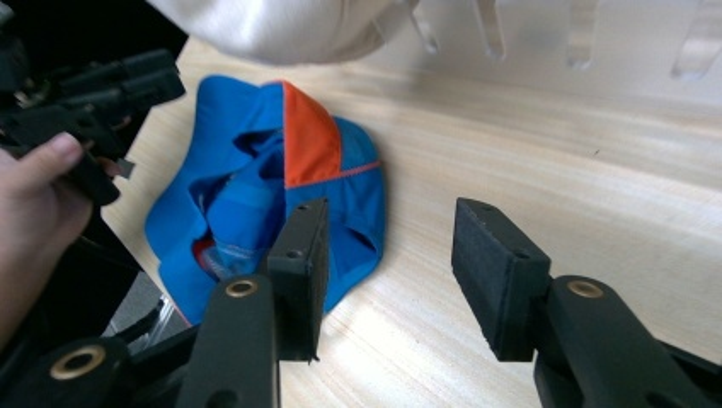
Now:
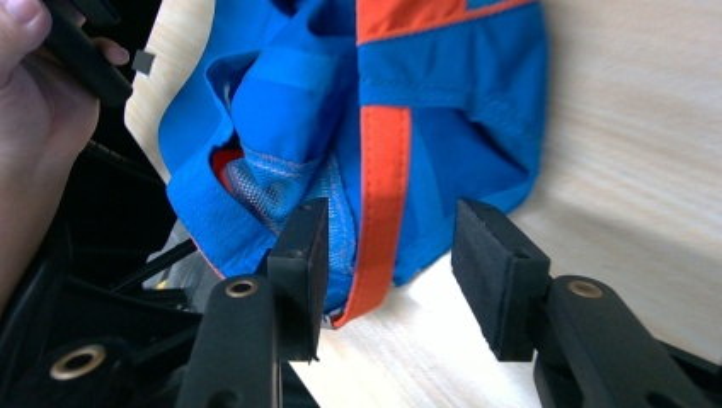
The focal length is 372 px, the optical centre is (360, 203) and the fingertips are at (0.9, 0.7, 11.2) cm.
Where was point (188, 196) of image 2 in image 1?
[174, 273]
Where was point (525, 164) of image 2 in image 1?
[375, 247]
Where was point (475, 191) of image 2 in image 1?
[351, 263]
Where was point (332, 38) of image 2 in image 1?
[272, 179]
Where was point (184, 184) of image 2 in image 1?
[172, 265]
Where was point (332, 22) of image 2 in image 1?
[273, 170]
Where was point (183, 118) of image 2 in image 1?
[166, 216]
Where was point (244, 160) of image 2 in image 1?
[215, 248]
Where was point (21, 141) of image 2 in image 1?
[34, 235]
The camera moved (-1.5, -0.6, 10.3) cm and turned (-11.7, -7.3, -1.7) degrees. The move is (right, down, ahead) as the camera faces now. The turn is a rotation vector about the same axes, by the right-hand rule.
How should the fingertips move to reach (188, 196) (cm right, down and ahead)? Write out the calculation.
Same point in image 1: (174, 273)
Lens distortion: small
With the camera's turn undone = (174, 273) rotated by (11.7, 7.3, 1.7) degrees = (232, 190)
Shift in x = 232 − 188 = 44 px
Pixels from centre = 232 − 360 = -128 px
Depth = (focal length × move right − pixels from centre × move ahead) / shift = (372 × (-1.5) − (-128) × 10.3) / 44 = (-558 − (-1318.4)) / 44 = 760.4 / 44 = 17.3 cm
Right of the camera = (x − centre x) × depth / focal length = (188 − 360) × 17.3 / 372 = -8.0 cm
Down from the camera = (y − centre y) × depth / focal length = (196 − 203) × 17.3 / 372 = -0.3 cm
From the fingertips = (right, down, depth) − fingertips = (-8.0, -0.3, 17.3) − (0.9, 0.7, 11.2) = (-8.9, -1.0, 6.1) cm
Between the fingers? no
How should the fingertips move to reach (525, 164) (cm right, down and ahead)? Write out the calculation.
Same point in image 1: (375, 247)
Lens distortion: small
With the camera's turn undone = (375, 247) rotated by (11.7, 7.3, 1.7) degrees = (423, 172)
Shift in x = 423 − 525 = -102 px
Pixels from centre = 423 − 360 = 63 px
Depth = (focal length × move right − pixels from centre × move ahead) / shift = (372 × (-1.5) − 63 × 10.3) / (-102) = (-558 − 648.9) / (-102) = -1206.9 / (-102) = 11.8 cm
Right of the camera = (x − centre x) × depth / focal length = (525 − 360) × 11.8 / 372 = 5.2 cm
Down from the camera = (y − centre y) × depth / focal length = (164 − 203) × 11.8 / 372 = -1.2 cm
From the fingertips = (right, down, depth) − fingertips = (5.2, -1.2, 11.8) − (0.9, 0.7, 11.2) = (4.3, -1.9, 0.6) cm
Between the fingers? maybe
